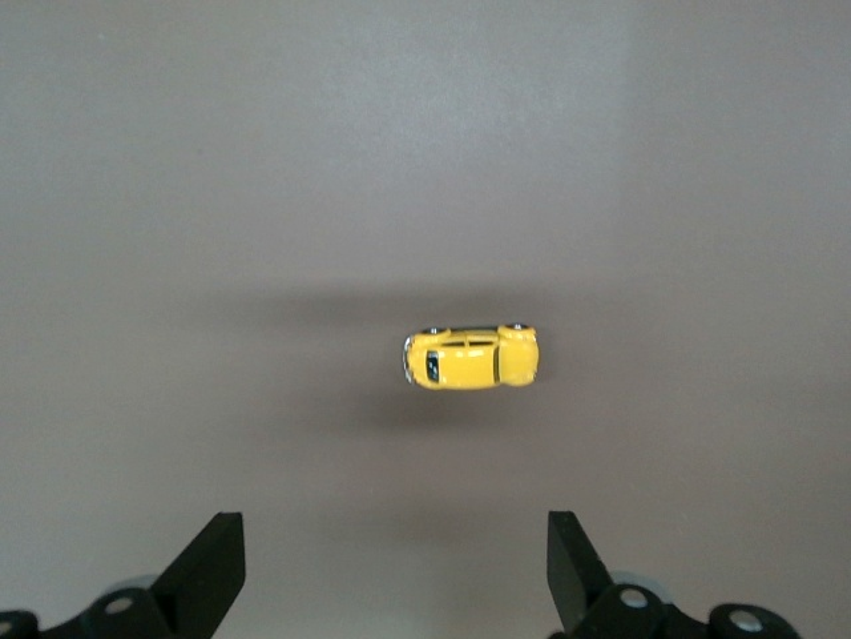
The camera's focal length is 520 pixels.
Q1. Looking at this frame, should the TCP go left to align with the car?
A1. no

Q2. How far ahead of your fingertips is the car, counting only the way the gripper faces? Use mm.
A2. 234

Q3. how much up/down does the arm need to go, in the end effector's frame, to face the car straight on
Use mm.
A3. up 18

